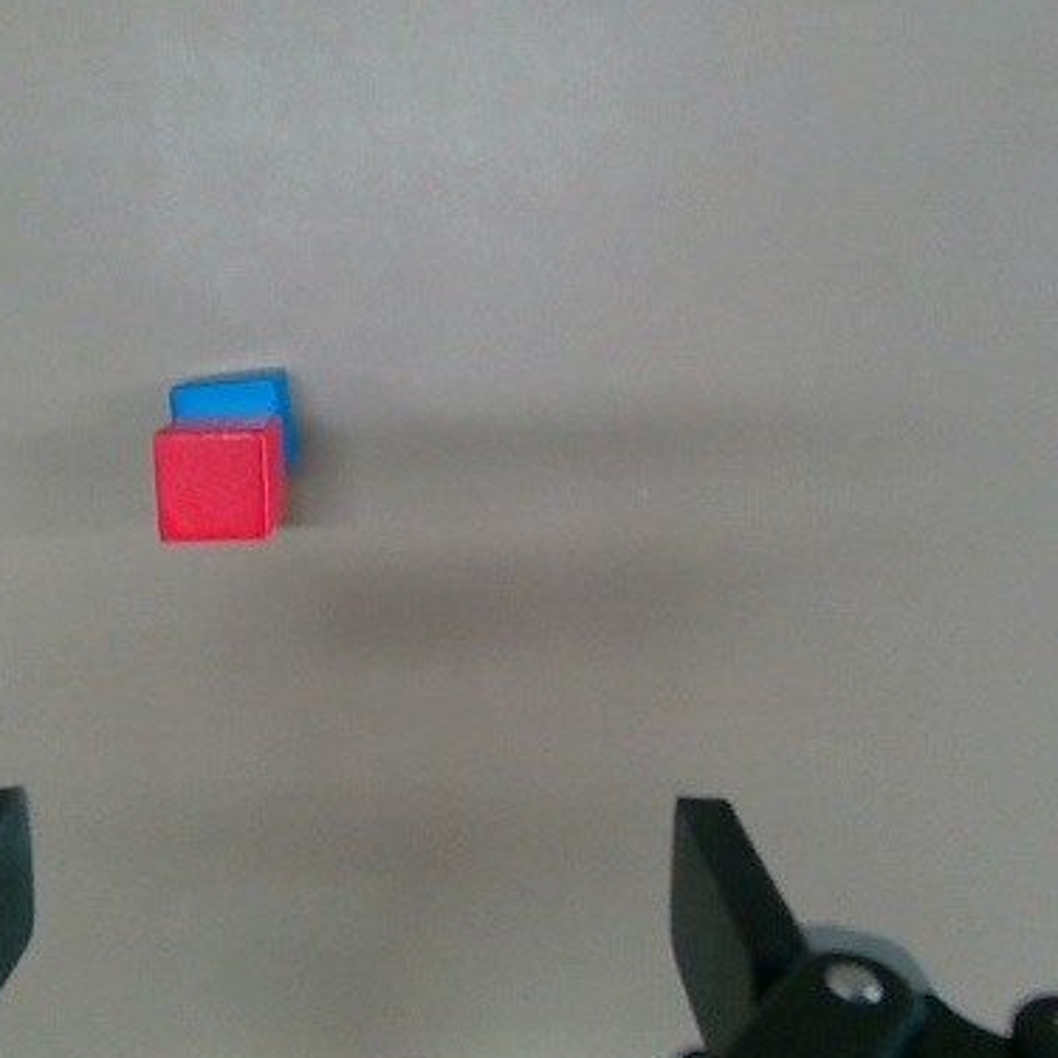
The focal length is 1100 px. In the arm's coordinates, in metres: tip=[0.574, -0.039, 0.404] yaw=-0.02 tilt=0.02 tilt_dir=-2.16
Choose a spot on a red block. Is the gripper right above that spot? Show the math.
Red block: pixel (221, 489)
Spot straight below the gripper: (411, 435)
Gap right in the image: about -0.081 m
Gap up in the image: about -0.009 m
Image right, in the arm's axes = (cos(yaw), sin(yaw)) = (cos(-0.02), sin(-0.02)) = (1.000, -0.020)
Image up, in the arm's axes = (-sin(yaw), cos(yaw)) = (0.020, 1.000)
Move = gap right * image right + gap up * image up = -0.081 * (1.000, -0.020) + (-0.009) * (0.020, 1.000) = (-0.081, -0.007) m
New position = tip + move = (0.574, -0.039) + (-0.081, -0.007) = (0.493, -0.046) m
Length of the move = sqrt((-0.081)^2 + (-0.007)^2) = 0.081 m
Lined up (within 0.02 m)? 0.081 >= 0.02, so no
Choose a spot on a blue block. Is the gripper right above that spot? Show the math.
Blue block: pixel (252, 390)
Spot straight below the gripper: (411, 435)
Gap right in the image: about -0.075 m
Gap up in the image: about 0.029 m
Image right, in the arm's axes = (cos(yaw), sin(yaw)) = (cos(-0.02), sin(-0.02)) = (1.000, -0.020)
Image up, in the arm's axes = (-sin(yaw), cos(yaw)) = (0.020, 1.000)
Move = gap right * image right + gap up * image up = -0.075 * (1.000, -0.020) + 0.029 * (0.020, 1.000) = (-0.074, 0.031) m
New position = tip + move = (0.574, -0.039) + (-0.074, 0.031) = (0.500, -0.008) m
Length of the move = sqrt((-0.074)^2 + 0.031^2) = 0.080 m
Lined up (within 0.02 m)? 0.080 >= 0.02, so no
